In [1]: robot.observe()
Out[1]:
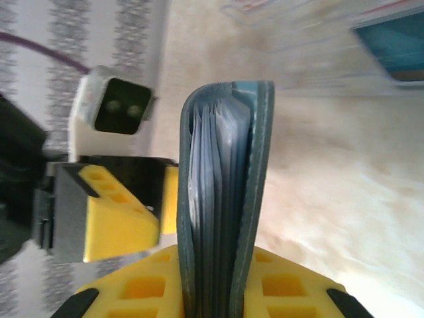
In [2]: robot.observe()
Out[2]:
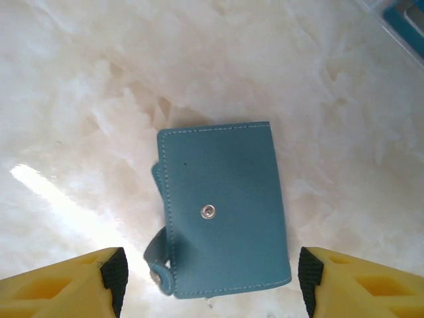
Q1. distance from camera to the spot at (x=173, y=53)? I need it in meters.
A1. 0.166

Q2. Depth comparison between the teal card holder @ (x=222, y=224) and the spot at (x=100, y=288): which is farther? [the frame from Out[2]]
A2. teal card holder @ (x=222, y=224)

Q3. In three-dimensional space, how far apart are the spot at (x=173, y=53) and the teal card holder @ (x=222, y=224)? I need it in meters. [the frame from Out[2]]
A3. 0.112

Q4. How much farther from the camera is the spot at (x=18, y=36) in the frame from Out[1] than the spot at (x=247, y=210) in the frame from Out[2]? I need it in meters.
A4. 0.378

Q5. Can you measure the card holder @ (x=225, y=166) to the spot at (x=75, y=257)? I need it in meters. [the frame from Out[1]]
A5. 0.114

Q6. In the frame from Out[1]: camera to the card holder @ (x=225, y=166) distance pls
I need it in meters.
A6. 0.068

